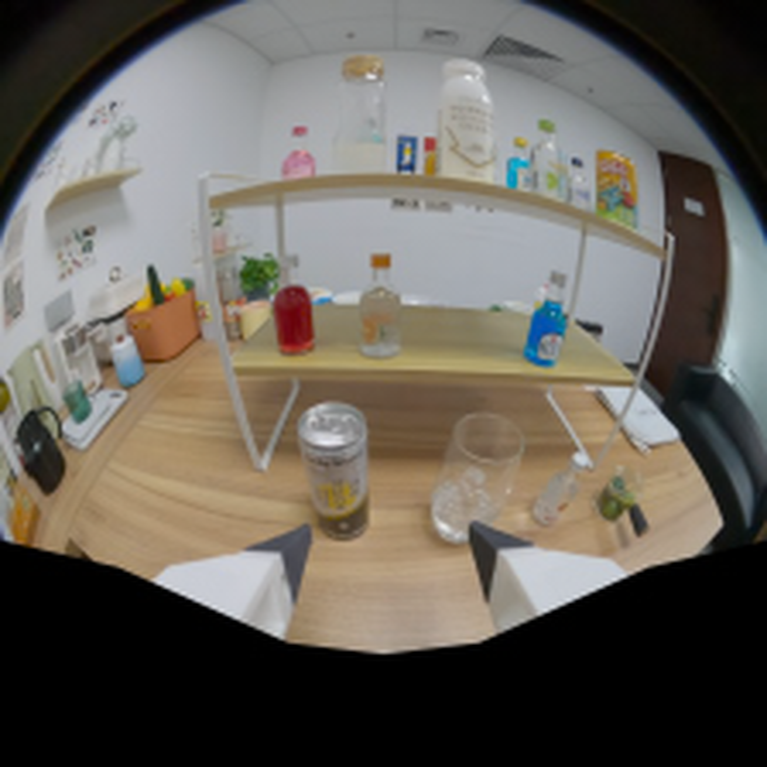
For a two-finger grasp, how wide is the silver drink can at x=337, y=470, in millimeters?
The silver drink can at x=337, y=470: about 47 millimeters.
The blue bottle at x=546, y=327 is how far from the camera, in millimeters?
263 millimeters.
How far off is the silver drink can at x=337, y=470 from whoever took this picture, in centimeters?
Around 22 centimeters.
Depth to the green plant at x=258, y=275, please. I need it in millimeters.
Estimated at 1291 millimeters.
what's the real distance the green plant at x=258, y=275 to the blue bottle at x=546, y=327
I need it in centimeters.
That's roughly 137 centimeters.
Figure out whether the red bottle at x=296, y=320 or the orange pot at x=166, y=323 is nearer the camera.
It's the red bottle.
